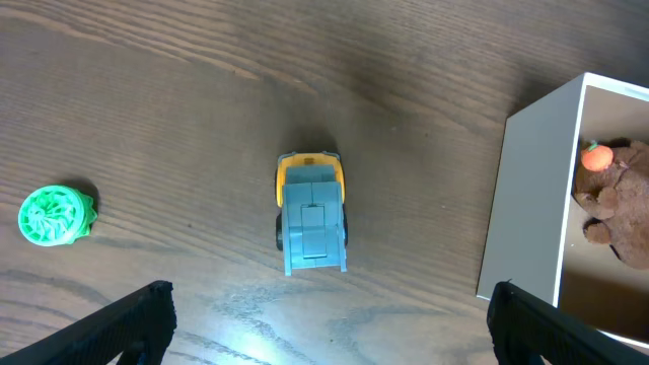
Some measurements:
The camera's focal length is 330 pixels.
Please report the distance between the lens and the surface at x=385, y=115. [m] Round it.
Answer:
0.34 meters
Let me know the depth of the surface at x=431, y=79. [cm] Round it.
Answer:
35 centimeters
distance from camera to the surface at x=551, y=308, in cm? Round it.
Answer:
7 centimeters
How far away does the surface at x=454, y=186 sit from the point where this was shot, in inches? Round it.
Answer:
13 inches
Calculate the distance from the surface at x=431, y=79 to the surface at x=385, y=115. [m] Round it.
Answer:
0.07 meters
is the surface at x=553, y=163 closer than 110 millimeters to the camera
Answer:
nope
